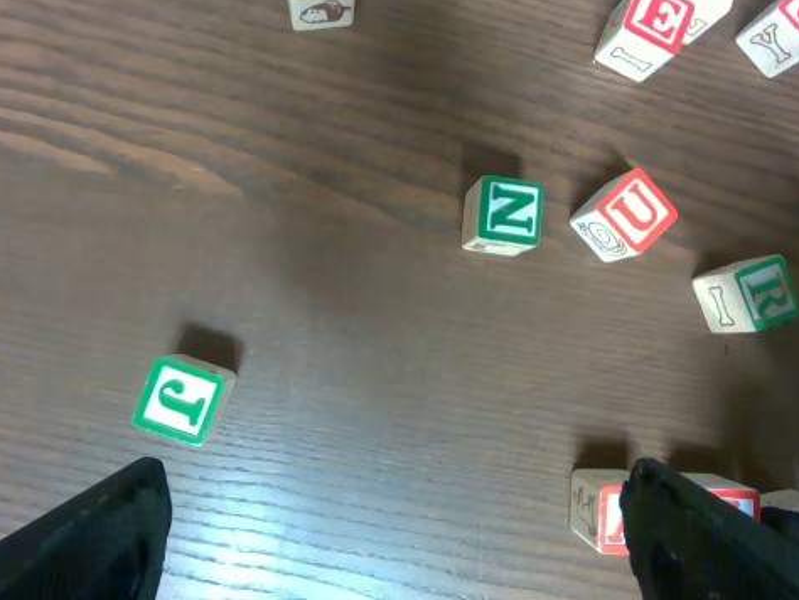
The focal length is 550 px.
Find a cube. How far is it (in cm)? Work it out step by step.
Pixel: (745, 294)
Edges: (735, 264), (760, 329)
Size in pixels = √((760 - 735)² + (329 - 264)²) = 70 px
Real size ≈ 3.2 cm
Distance from the camera = focal length · real size / size in pixels = 550 · 3.2 / 70 = 25.1 cm
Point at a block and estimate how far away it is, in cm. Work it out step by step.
Pixel: (187, 388)
Edges: (145, 385), (223, 412)
Size in pixels = √((223 - 145)² + (412 - 385)²) = 83 px
Real size ≈ 3.3 cm
Distance from the camera = focal length · real size / size in pixels = 550 · 3.3 / 83 = 21.9 cm
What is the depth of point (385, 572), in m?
0.257
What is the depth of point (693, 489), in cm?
8.0
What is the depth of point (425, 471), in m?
0.262
